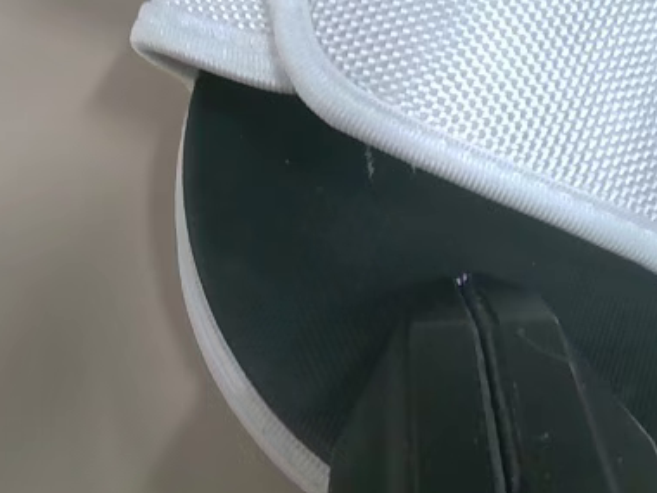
**Tell me the distance from the viewpoint to point column 282, row 436.**
I'd estimate 9.2 cm.

**Length of the straight line joining point column 621, row 168 and point column 286, row 455?**
It's about 6.4 cm.

**how far is it point column 363, row 25 to point column 211, row 194**
3.2 cm or so.

**Between point column 588, row 217 and point column 282, row 436, how far is it?**
5.3 cm or so.

**What depth would a depth sensor at the camera report for point column 286, row 455?**
9.3 cm, roughly.

**What's the depth to point column 211, row 194?**
Roughly 10.1 cm from the viewpoint.

**How far does the camera sit from point column 621, row 168?**
9.8 cm.

